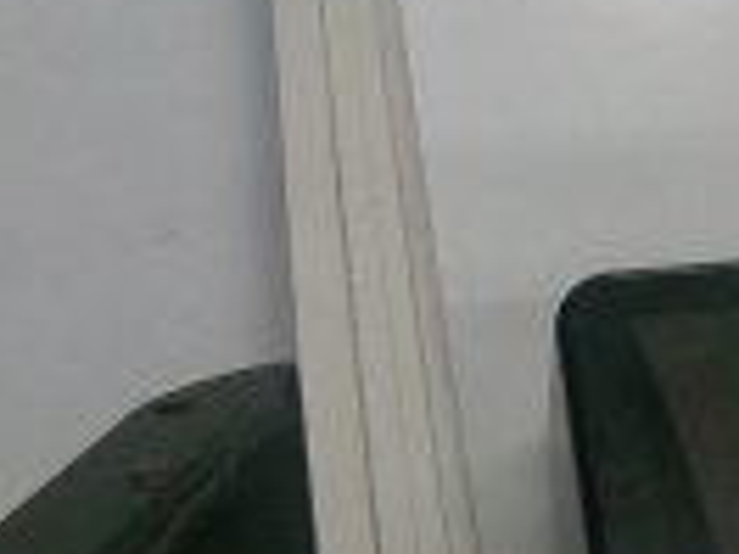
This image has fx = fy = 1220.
Question: From this vantage point, how far off is the surface at (590,422) in mm? Number only.
Answer: 104

Question: Depth of the surface at (529,237) from the viewer in mm? Number only.
Answer: 162

Question: Give me the range from the camera to the surface at (355,540). Give it in mm. Number only.
Answer: 131

